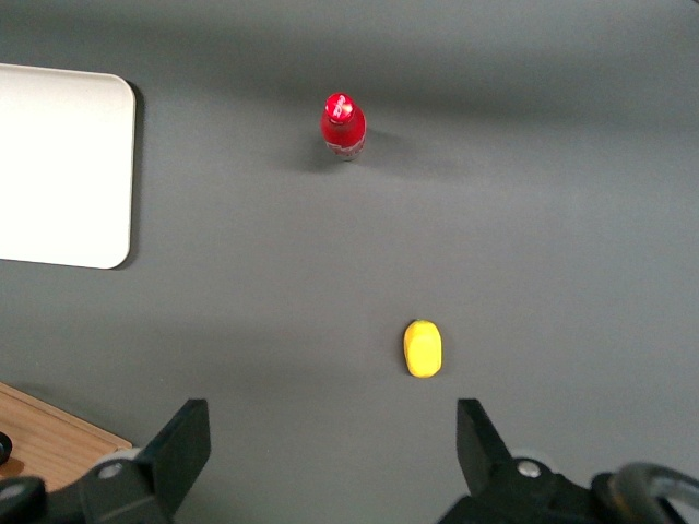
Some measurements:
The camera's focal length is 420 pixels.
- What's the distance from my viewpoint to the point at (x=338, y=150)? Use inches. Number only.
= 19.5
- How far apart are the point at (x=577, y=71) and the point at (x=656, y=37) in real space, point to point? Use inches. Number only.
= 4.5
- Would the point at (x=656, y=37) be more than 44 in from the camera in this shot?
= Nope.
